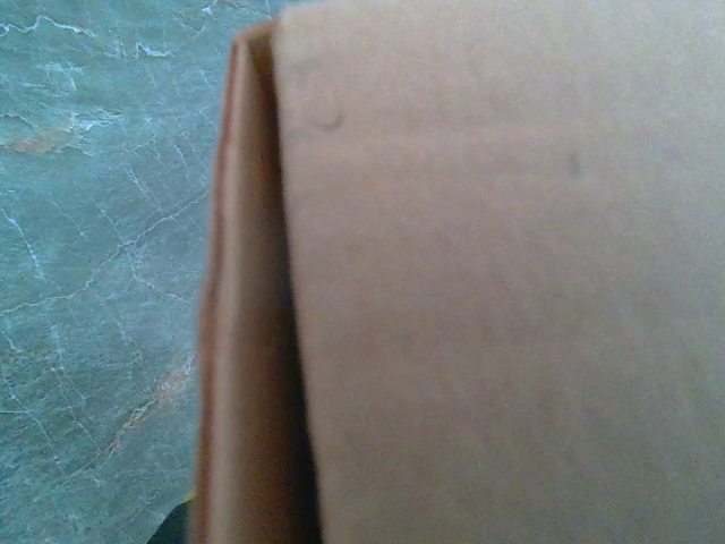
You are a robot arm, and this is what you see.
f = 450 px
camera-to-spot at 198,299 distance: 189 mm
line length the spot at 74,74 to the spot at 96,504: 156 mm
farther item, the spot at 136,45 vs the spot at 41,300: The spot at 136,45
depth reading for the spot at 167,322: 178 mm
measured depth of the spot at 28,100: 155 mm
